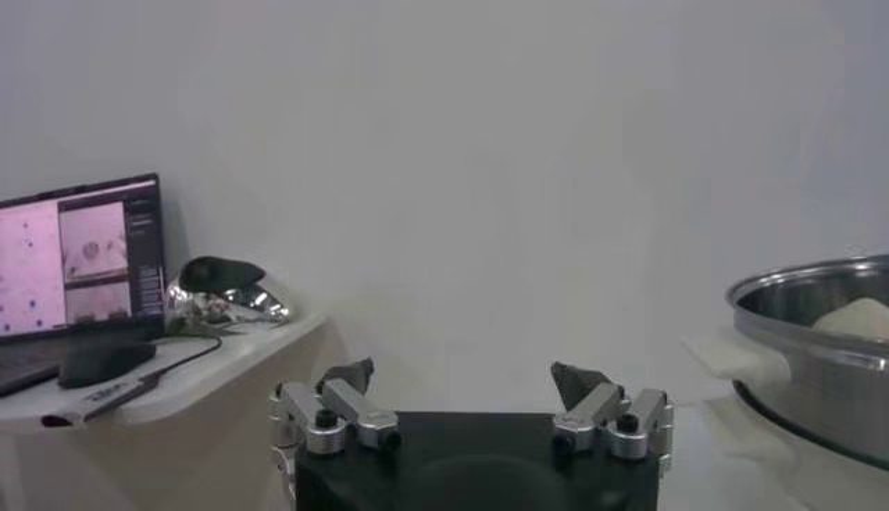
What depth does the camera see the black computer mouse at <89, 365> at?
roughly 490 millimetres
